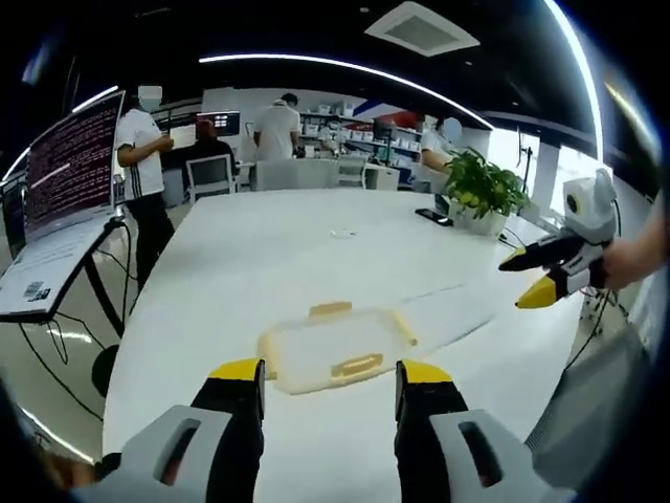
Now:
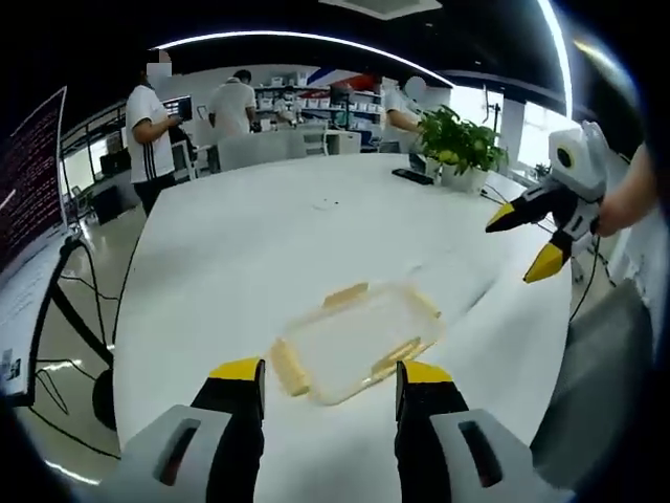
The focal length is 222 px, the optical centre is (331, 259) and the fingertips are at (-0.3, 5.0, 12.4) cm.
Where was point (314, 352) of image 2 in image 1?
[291, 350]
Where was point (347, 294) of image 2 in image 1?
[330, 308]
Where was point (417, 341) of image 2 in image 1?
[379, 356]
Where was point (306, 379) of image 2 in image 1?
[277, 368]
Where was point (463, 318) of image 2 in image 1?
[440, 349]
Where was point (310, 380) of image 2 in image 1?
[280, 371]
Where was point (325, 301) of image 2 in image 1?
[310, 311]
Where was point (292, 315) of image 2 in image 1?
[282, 319]
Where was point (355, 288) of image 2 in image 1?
[337, 305]
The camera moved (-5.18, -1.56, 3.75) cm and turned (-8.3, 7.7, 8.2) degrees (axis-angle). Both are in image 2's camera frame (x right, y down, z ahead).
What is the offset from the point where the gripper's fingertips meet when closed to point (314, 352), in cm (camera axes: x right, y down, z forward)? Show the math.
Same point in image 1: (291, 350)
Lens distortion: small
With the camera's turn undone = (291, 350) rotated by (8.3, -7.7, -8.2) degrees = (273, 323)
Shift in x = 273 - 314 = -41 px
Pixels from centre = 273 - 331 = -58 px
Depth = (focal length × move right - pixels from centre × move ahead) / shift = (222 × (-5.18) - (-58) × 3.75) / (-41) = (-1149.96 - (-217.5)) / (-41) = -932.46 / (-41) = 22.7 cm
Right of the camera ≈ -1.8 cm
Down from the camera ≈ 10.1 cm
Offset = (right, down, depth) - fingertips = (-1.8, 10.1, 22.7) - (-0.3, 5.0, 12.4) = (-1.5, 5.1, 10.3) cm
Between the fingers? no
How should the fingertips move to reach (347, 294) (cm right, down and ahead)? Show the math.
Same point in image 1: (330, 308)
Lens distortion: small
With the camera's turn undone = (330, 308) rotated by (8.3, -7.7, -8.2) degrees = (305, 277)
Shift in x = 305 - 347 = -42 px
Pixels from centre = 305 - 331 = -26 px
Depth = (focal length × move right - pixels from centre × move ahead) / shift = (222 × (-5.18) - (-26) × 3.75) / (-42) = (-1149.96 - (-97.5)) / (-42) = -1052.46 / (-42) = 25.1 cm
Right of the camera = (x - centre x) × depth / focal length = (347 - 331) × 25.1 / 222 = 1.8 cm
Down from the camera = (y - centre y) × depth / focal length = (294 - 259) × 25.1 / 222 = 4.0 cm
Offset = (right, down, depth) - fingertips = (1.8, 4.0, 25.1) - (-0.3, 5.0, 12.4) = (2.1, -1.0, 12.7) cm
Between the fingers? no
